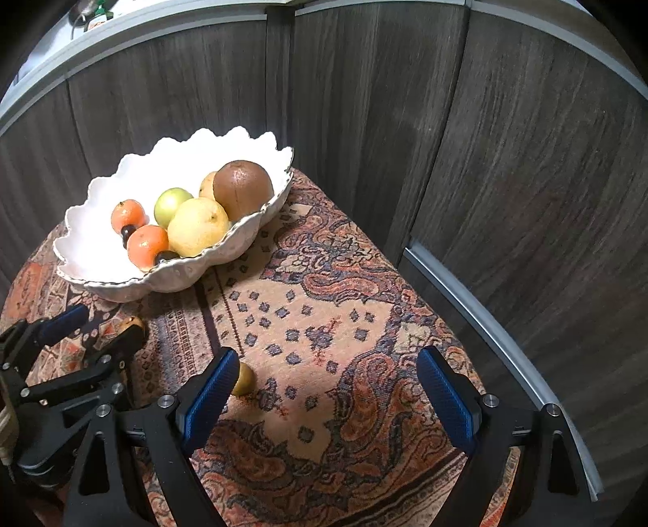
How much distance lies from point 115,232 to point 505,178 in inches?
16.98

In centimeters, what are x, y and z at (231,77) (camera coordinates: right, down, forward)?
(-18.6, -39.0, 33.9)

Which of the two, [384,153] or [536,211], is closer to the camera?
[536,211]

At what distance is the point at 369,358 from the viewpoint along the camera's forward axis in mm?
170

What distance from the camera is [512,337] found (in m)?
0.235

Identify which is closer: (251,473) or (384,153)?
(251,473)

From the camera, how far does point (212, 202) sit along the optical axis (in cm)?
18.3

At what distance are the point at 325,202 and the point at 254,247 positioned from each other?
0.105 meters

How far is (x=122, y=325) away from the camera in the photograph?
14.9 cm

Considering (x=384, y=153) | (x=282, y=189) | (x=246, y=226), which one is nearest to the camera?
(x=246, y=226)

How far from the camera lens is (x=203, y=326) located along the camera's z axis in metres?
0.178

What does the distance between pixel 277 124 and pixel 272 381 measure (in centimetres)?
53.1

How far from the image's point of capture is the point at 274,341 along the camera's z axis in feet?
0.571

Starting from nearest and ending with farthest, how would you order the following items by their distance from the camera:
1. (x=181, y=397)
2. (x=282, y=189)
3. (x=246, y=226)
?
(x=181, y=397), (x=246, y=226), (x=282, y=189)

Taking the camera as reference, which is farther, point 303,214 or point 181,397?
point 303,214

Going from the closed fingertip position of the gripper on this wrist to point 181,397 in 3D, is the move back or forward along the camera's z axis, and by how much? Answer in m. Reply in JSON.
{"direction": "back", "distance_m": 0.059}

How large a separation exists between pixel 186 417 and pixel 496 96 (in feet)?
0.979

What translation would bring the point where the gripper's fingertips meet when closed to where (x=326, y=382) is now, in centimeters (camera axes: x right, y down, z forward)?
(-0.2, 3.2, 2.9)

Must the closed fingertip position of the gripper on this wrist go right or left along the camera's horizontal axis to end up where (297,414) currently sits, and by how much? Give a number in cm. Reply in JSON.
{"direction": "left", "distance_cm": 2.0}

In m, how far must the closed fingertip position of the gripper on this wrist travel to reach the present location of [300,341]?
0.052

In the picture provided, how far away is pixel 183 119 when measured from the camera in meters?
0.350

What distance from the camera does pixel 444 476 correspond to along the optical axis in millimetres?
112

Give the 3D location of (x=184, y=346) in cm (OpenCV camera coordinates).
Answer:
(-11.0, 5.2, 16.6)

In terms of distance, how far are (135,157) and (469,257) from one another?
1.529 ft

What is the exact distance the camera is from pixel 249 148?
27.7 centimetres

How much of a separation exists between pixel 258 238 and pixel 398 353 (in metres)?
0.169

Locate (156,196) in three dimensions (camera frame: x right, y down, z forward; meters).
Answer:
(-0.232, -0.112, 0.268)
